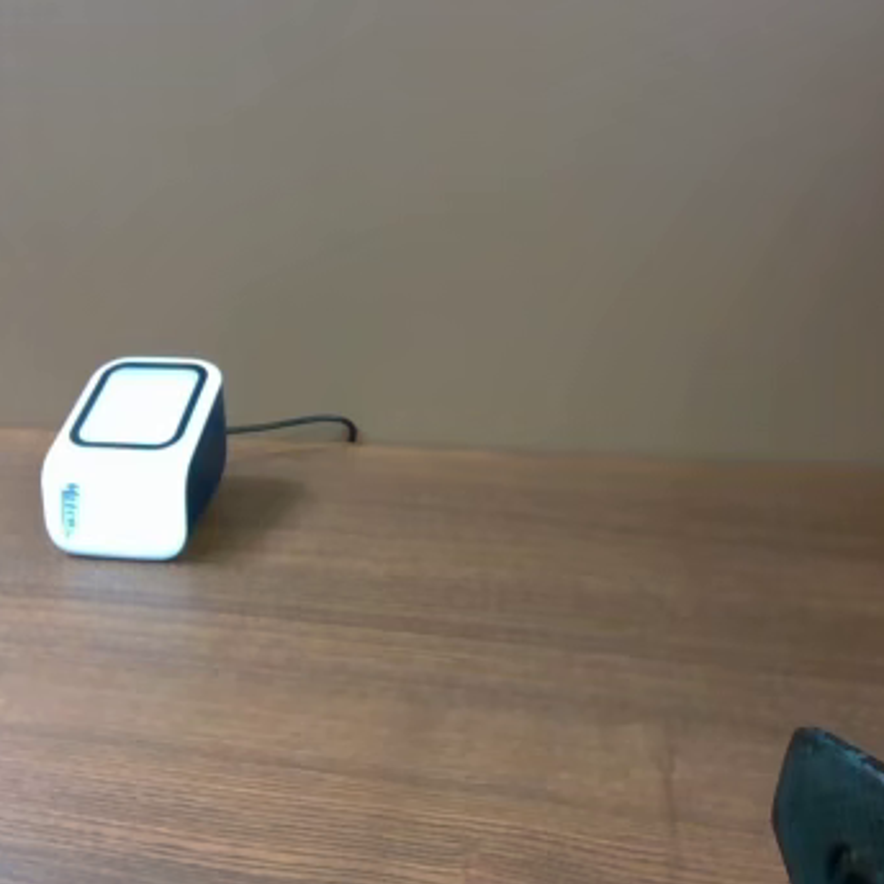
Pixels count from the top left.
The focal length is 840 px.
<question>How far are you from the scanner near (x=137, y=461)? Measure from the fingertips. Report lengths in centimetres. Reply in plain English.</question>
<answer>I'd put it at 40.9 cm.</answer>
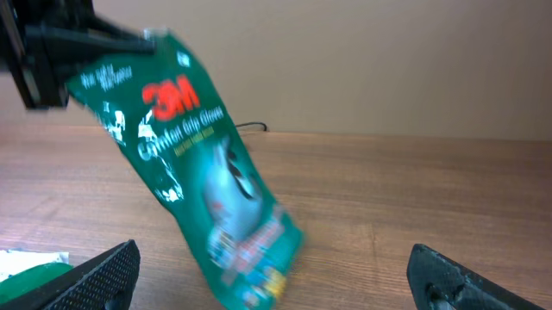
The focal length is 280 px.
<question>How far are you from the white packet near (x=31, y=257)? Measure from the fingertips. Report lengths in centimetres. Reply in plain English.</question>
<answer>I'd put it at 37.6 cm.</answer>
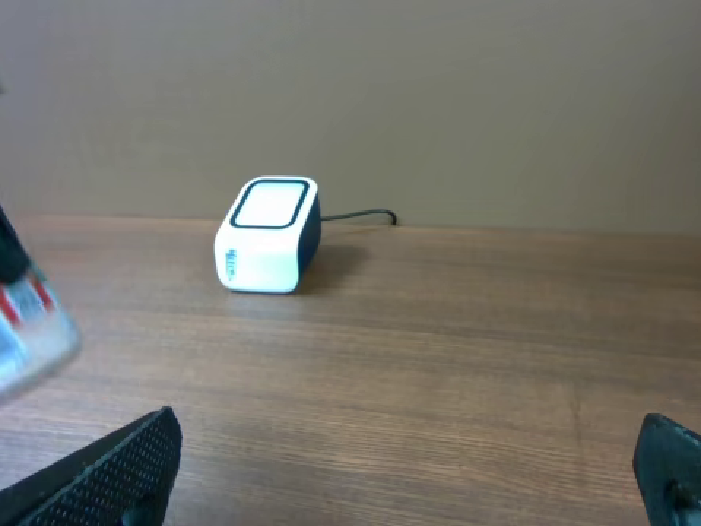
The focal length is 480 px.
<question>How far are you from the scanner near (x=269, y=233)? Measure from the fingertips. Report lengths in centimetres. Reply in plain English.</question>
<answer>I'd put it at 40.7 cm.</answer>
